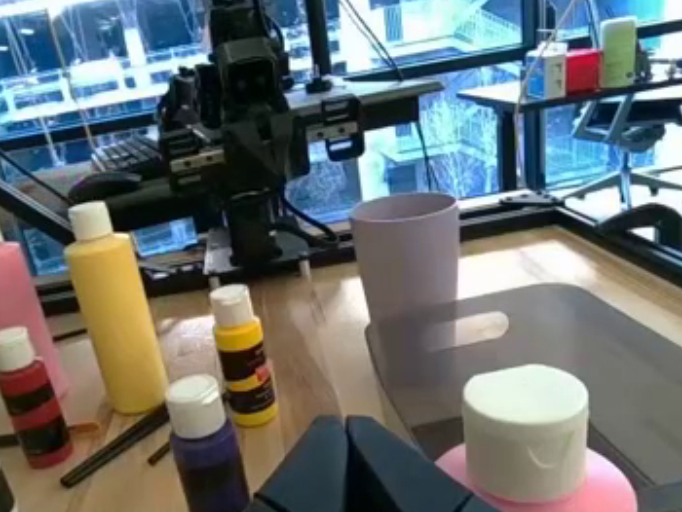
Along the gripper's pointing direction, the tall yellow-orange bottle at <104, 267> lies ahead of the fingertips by 13 in.
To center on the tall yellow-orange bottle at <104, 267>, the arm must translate left.
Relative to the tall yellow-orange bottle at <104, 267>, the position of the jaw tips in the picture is lower.
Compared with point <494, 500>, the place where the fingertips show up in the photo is higher.
